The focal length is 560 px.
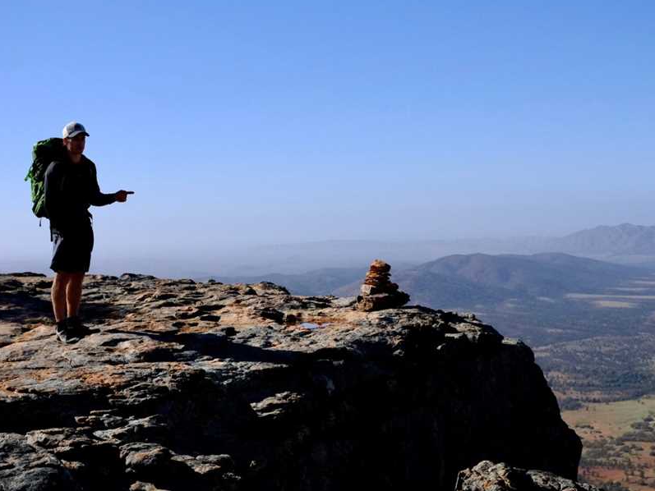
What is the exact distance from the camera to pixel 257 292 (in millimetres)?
19570

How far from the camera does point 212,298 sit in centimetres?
1827

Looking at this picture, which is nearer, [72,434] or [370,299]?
[72,434]

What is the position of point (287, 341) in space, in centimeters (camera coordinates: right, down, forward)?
(-94, 224, 1317)

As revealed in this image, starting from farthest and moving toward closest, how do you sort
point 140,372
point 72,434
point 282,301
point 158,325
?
point 282,301, point 158,325, point 140,372, point 72,434

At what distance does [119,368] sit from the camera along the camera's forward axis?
1060 cm

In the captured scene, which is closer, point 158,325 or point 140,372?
point 140,372

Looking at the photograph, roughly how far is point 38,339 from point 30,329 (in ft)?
4.65

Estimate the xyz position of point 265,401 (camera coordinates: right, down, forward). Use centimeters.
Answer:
(-118, 297, 1066)

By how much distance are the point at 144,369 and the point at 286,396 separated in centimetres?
274

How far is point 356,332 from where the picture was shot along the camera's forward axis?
45.7ft

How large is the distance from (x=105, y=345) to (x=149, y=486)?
16.3ft

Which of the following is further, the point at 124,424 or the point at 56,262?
the point at 56,262

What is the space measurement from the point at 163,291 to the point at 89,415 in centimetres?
1048

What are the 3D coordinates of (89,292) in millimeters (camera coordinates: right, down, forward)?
(-8065, 1611, 19120)

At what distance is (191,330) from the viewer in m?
13.8

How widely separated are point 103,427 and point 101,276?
15.2 m

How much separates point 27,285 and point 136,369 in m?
11.1

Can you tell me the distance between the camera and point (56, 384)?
9572mm

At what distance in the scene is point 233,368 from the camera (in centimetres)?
1123

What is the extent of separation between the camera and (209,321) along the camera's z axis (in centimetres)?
1504

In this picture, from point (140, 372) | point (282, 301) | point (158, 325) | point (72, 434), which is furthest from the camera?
point (282, 301)

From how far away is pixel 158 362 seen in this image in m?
11.2
